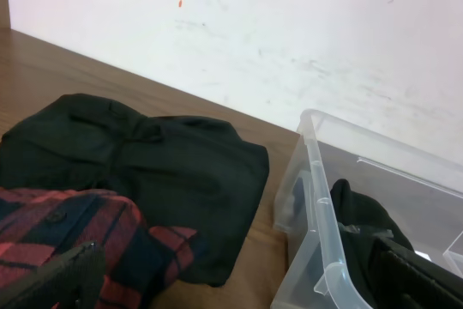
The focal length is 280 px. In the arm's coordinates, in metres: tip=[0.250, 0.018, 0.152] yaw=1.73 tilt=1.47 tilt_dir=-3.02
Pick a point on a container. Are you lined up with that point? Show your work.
Container: pixel (441, 198)
Going straight down, the gripper lands: below the image
Error right in the image: about 0.341 m
Error up in the image: about 0.236 m
Image right, in the arm's axes = (cos(yaw), sin(yaw)) = (cos(1.73), sin(1.73)) = (-0.159, 0.987)
Image up, in the arm's axes = (-sin(yaw), cos(yaw)) = (-0.987, -0.159)
Move = error right * image right + error up * image up = 0.341 * (-0.159, 0.987) + 0.236 * (-0.987, -0.159) = (-0.287, 0.299) m
Target = tip + move = (0.250, 0.018) + (-0.287, 0.299) = (-0.037, 0.317) m
Distance to move = sqrt((-0.287)^2 + 0.299^2) = 0.414 m
Lined up (within 0.02 m)? 0.414 >= 0.02, so no
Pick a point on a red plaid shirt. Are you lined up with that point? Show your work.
Red plaid shirt: pixel (20, 226)
Going straight down, the gripper lands: below the image
Error right in the image: about -0.106 m
Error up in the image: about 0.058 m
Image right, in the arm's axes = (cos(yaw), sin(yaw)) = (cos(1.73), sin(1.73)) = (-0.159, 0.987)
Image up, in the arm's axes = (-sin(yaw), cos(yaw)) = (-0.987, -0.159)
Move = error right * image right + error up * image up = -0.106 * (-0.159, 0.987) + 0.058 * (-0.987, -0.159) = (-0.040, -0.114) m
Target = tip + move = (0.250, 0.018) + (-0.040, -0.114) = (0.210, -0.096) m
Distance to move = sqrt((-0.040)^2 + (-0.114)^2) = 0.121 m
Lined up (within 0.02 m)? 0.121 >= 0.02, so no
